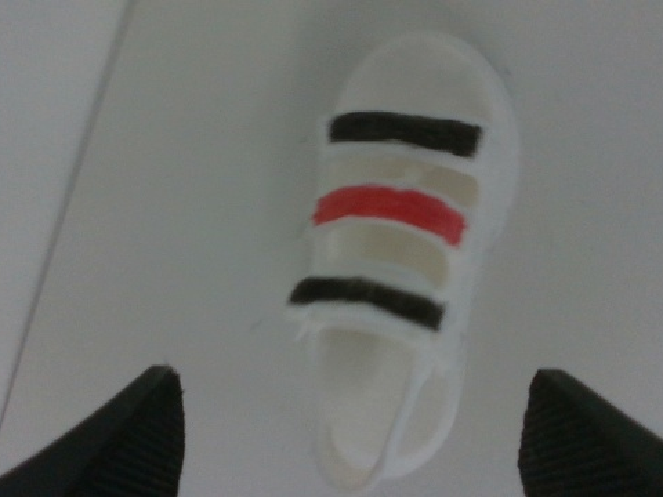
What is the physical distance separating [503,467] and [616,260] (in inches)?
2.99

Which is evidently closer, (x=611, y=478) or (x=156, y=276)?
(x=611, y=478)

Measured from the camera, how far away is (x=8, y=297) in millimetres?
254

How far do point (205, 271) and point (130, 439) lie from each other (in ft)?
0.501

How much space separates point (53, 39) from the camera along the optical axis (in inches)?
8.35

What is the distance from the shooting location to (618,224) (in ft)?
0.601

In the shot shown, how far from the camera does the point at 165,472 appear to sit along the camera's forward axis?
0.106 m

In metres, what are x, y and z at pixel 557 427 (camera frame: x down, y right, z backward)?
(0.029, 0.037, -0.104)

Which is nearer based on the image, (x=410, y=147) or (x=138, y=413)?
(x=138, y=413)

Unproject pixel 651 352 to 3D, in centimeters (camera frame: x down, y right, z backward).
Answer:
(3.0, 9.3, -18.5)

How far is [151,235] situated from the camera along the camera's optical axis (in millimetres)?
247

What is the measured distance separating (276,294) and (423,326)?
0.256 feet

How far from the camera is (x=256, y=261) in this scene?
0.231 m

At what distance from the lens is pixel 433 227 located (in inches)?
6.72

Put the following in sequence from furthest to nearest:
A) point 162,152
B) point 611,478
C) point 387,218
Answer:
point 162,152, point 387,218, point 611,478

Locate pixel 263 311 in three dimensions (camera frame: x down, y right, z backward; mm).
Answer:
(24, -26, -234)

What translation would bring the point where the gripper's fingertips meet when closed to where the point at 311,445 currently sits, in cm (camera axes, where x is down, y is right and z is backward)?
(4.2, -1.1, -11.5)

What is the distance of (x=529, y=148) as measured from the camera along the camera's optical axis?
7.47 inches

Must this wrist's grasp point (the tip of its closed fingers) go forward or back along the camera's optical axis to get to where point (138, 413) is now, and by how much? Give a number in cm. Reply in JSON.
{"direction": "back", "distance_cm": 2.5}

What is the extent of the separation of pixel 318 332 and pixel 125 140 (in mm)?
122

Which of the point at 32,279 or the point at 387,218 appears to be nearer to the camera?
the point at 387,218

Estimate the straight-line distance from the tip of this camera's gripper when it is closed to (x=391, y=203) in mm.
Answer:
72

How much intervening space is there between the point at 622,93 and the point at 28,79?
18.8cm

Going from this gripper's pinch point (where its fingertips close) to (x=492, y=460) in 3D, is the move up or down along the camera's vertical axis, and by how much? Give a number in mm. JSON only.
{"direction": "down", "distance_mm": 38}

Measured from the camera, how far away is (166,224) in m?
0.244

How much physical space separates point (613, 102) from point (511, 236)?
4.7 cm

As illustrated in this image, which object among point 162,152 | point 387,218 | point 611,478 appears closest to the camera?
point 611,478
